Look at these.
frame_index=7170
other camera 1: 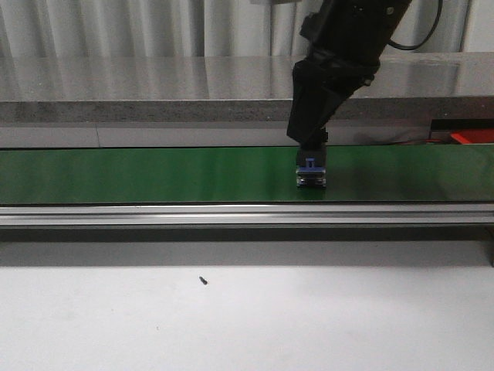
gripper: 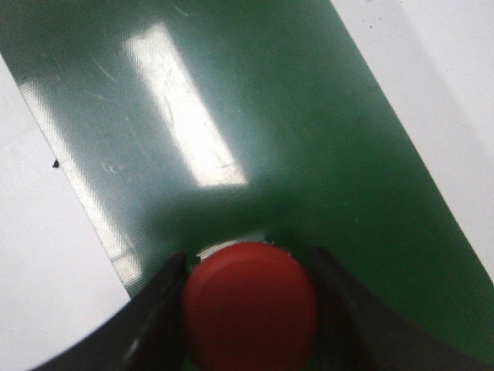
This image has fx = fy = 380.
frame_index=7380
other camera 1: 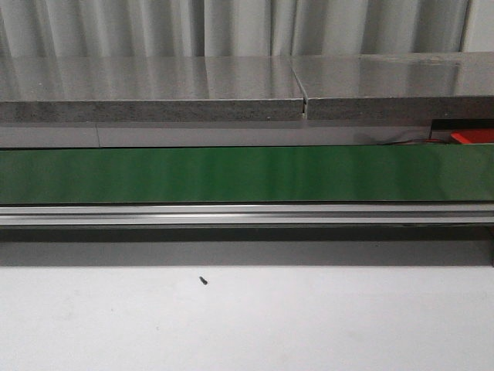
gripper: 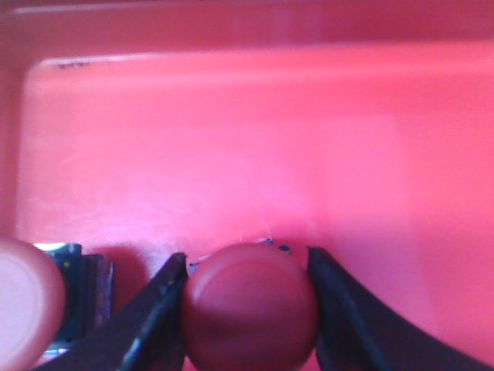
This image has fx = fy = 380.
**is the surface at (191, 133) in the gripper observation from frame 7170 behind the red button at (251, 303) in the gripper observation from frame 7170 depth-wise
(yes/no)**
Yes

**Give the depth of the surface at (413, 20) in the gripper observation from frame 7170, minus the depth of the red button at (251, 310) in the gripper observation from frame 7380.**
166 millimeters

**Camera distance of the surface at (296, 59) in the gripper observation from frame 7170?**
Approx. 181 millimeters

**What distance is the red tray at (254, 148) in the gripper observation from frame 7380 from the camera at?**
Approx. 206 millimeters

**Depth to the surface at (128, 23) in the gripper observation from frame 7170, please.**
Approx. 178 millimeters

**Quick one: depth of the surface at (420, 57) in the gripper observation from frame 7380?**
Approx. 230 millimeters

